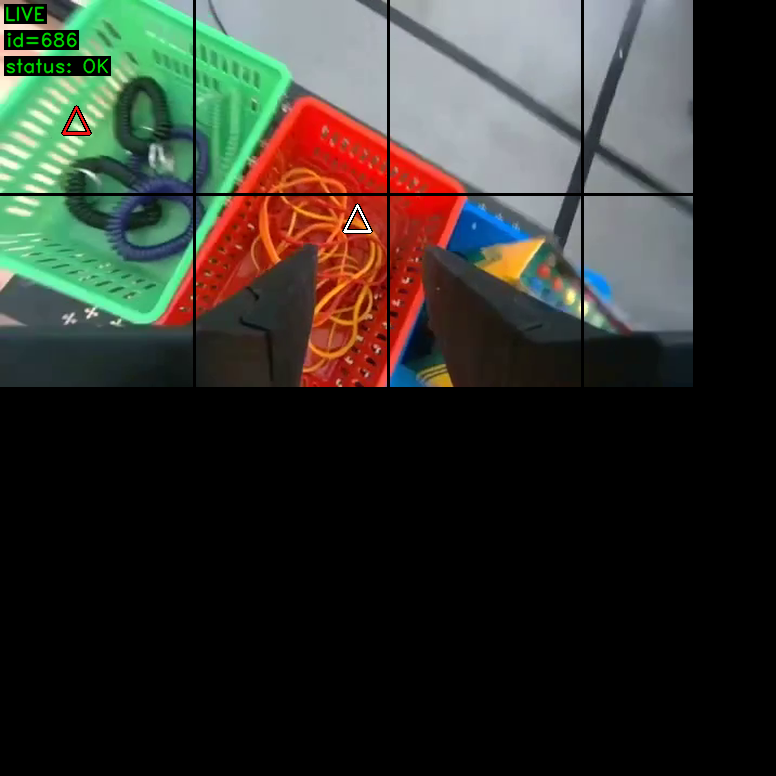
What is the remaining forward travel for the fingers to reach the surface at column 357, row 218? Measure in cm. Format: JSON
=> {"result_cm": 11.8}
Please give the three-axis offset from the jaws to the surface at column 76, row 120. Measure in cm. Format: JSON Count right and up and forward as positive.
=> {"right_cm": -16.5, "up_cm": 2.7, "forward_cm": 10.7}
